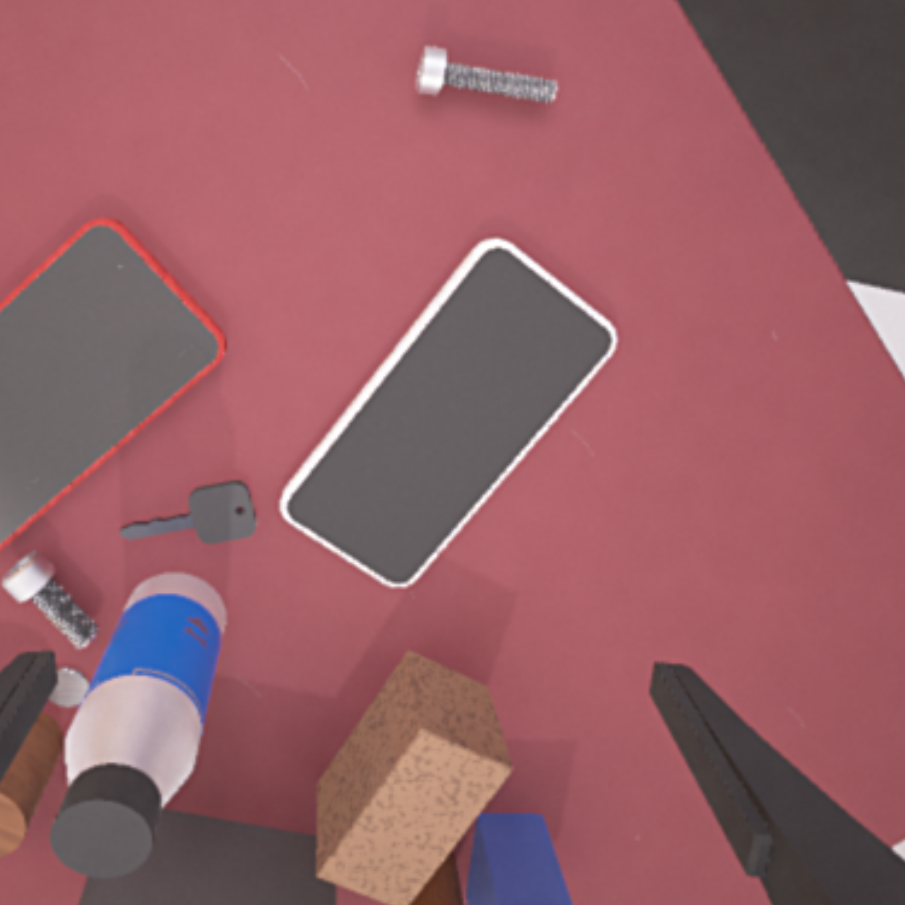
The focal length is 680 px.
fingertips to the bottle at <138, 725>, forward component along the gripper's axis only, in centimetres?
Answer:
10.6
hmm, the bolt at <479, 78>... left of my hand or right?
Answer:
right
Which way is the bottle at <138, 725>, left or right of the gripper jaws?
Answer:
left
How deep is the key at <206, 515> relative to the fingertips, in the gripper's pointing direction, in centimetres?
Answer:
18.3
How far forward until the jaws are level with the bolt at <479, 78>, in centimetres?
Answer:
18.3
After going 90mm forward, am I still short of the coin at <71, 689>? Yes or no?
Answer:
yes
